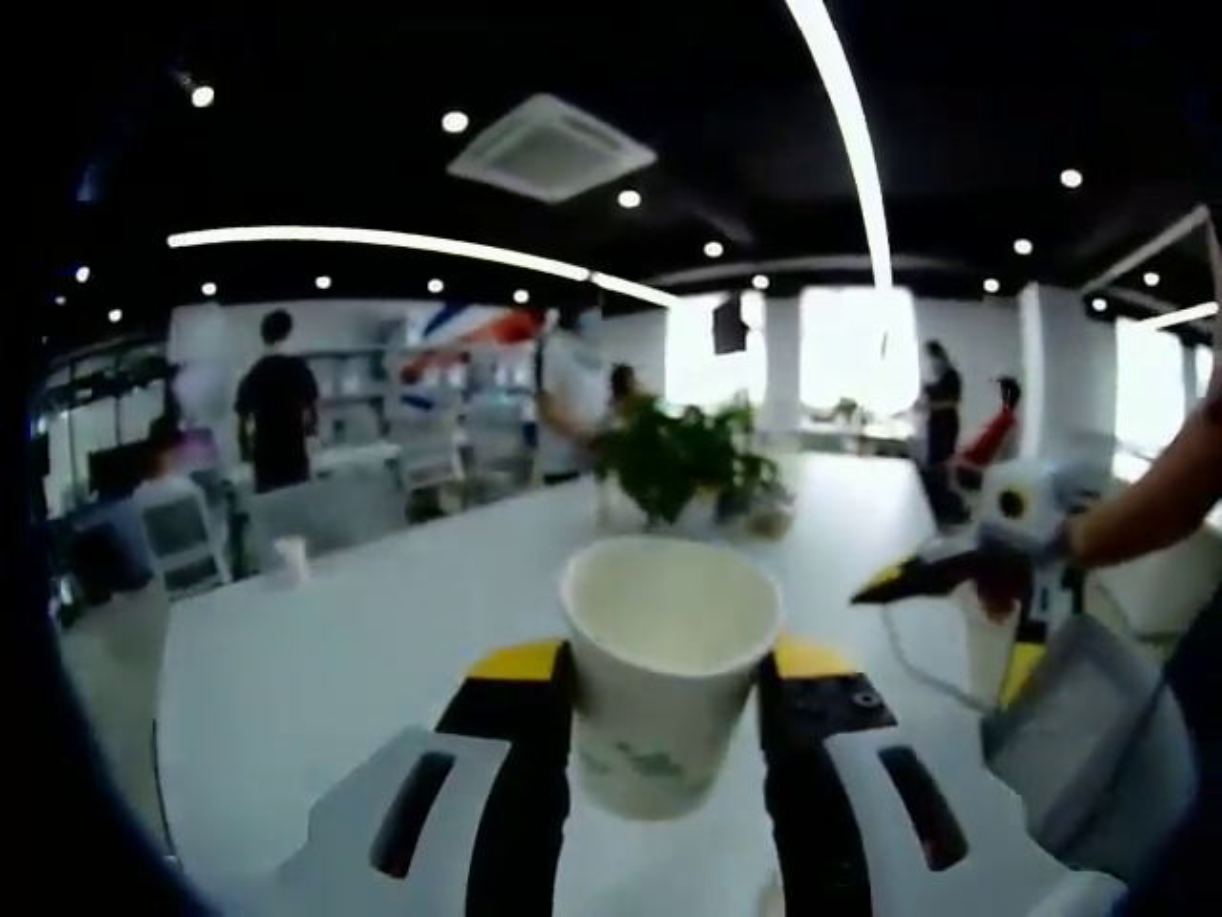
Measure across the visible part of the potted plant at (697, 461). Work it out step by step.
Physical span ≈ 36.8 cm
Endpoints: (598, 461), (772, 461)
Span in pixels = 772 − 598 = 174 px
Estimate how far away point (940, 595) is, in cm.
26.0
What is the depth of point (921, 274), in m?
3.88
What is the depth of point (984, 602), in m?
0.24
